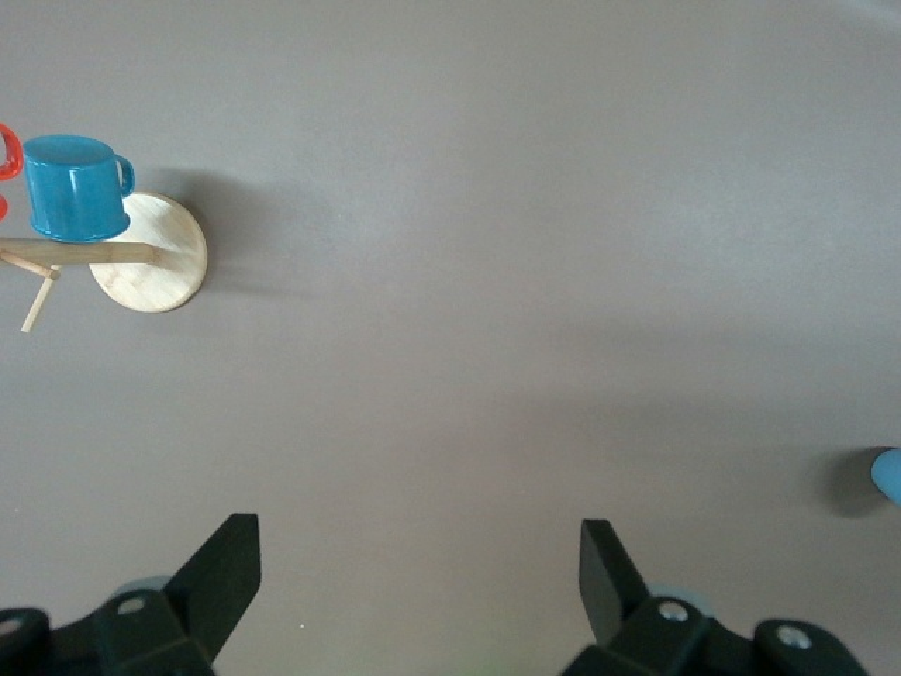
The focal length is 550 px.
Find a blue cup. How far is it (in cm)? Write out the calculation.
Position in the image: (76, 186)
Edge pixels: (79, 137), (79, 241)
Size in pixels = 241 − 137 = 104 px
Actual size ≈ 8.9 cm
Depth = focal length × actual size ÷ size in pixels = 550 × 8.9 ÷ 104 = 47.1 cm
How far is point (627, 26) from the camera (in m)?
0.56
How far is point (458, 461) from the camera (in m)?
0.64
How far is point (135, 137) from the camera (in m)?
0.59
